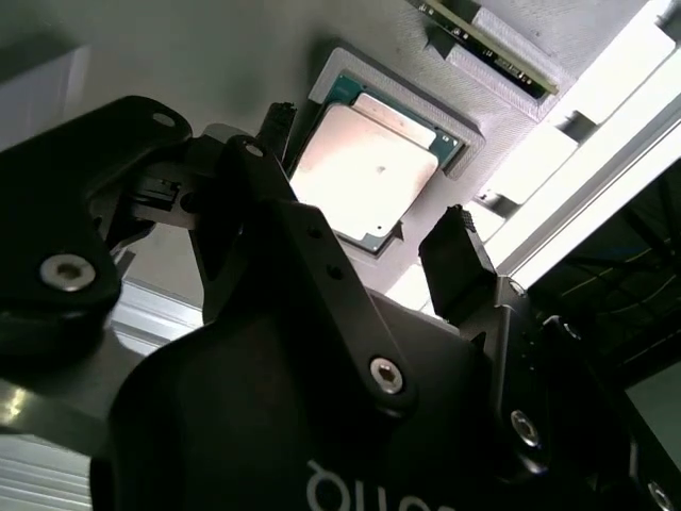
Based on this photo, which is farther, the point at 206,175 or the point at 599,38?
the point at 599,38

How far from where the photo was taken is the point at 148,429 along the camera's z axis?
5.5 centimetres

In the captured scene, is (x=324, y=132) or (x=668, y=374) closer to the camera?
(x=324, y=132)

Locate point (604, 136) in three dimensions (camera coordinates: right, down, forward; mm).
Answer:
(100, -44, 157)

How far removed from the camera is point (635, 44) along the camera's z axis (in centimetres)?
13.8

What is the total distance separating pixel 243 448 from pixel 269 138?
0.312ft

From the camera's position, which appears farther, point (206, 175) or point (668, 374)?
point (668, 374)

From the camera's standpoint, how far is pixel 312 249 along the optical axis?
0.09 m

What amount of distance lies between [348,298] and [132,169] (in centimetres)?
5.2

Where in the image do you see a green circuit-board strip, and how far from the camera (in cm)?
(490, 43), 10.7 cm

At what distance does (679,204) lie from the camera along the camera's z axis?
1.10 m

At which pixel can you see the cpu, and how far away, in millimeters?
[367, 176], 147 millimeters

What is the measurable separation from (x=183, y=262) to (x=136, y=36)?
0.09 m

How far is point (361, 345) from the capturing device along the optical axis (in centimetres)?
7.0

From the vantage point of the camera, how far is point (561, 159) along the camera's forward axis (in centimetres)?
16.3

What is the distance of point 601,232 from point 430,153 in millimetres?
1214

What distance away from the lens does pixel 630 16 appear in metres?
0.13

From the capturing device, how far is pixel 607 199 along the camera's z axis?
0.17m

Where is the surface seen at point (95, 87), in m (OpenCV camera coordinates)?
(-0.081, -0.056, 0.140)
